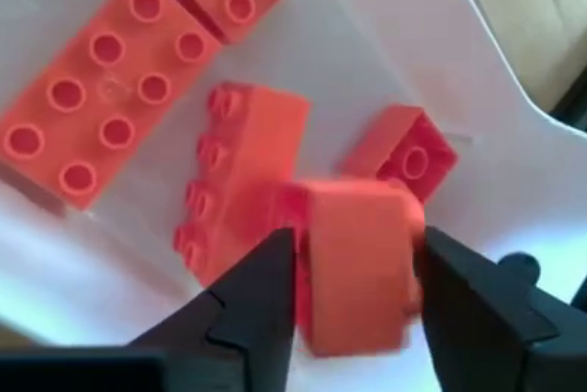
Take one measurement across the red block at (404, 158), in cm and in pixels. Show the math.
True span ~ 3.7 cm
Opposite edges: (368, 130), (439, 185)
Span in the image = sqrt((439 - 368)**2 + (185 - 130)**2) = 90 px
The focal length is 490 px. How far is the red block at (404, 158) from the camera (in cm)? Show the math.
Distance from the camera = focal length * true span / span in the image = 490 * 3.7 / 90 = 20.1 cm
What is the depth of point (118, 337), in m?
0.174
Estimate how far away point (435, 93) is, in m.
0.213
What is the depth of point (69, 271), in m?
0.160
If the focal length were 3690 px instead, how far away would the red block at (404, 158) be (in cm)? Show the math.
Distance from the camera = focal length * true span / span in the image = 3690 * 3.7 / 90 = 151.7 cm
